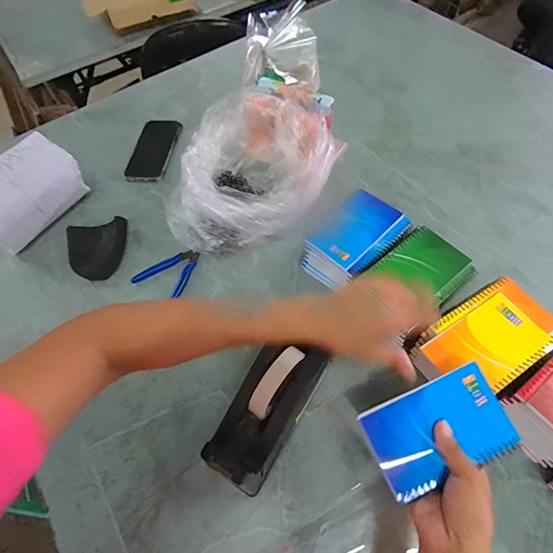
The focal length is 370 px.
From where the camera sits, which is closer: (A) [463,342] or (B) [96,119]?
(A) [463,342]

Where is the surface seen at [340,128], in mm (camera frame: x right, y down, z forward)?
(130, -301, 750)

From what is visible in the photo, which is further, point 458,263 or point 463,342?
point 458,263

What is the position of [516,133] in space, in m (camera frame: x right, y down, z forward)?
(0.487, -0.290, 0.752)

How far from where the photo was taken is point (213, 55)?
921mm

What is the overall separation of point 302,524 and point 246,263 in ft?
1.216

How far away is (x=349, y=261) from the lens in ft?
1.665

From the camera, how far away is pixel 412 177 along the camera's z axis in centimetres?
69.8

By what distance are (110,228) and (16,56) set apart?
114.1cm

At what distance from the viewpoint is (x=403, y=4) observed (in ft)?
3.315

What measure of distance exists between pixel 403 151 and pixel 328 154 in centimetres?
21.9

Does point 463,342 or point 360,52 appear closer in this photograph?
point 463,342

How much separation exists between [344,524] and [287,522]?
0.067m

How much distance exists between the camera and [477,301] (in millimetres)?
456

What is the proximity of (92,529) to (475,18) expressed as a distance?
229.2cm

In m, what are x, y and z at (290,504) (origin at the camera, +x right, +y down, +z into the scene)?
(0.016, 0.274, 0.443)

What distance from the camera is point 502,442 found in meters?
0.346

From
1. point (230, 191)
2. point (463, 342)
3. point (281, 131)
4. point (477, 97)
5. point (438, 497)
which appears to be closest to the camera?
point (438, 497)

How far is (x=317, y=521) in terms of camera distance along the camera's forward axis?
1.420 ft

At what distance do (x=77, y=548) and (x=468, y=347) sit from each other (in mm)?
514

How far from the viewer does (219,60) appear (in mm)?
907

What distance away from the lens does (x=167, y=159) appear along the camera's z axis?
744mm

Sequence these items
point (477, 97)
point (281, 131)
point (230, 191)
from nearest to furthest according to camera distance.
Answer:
1. point (230, 191)
2. point (281, 131)
3. point (477, 97)
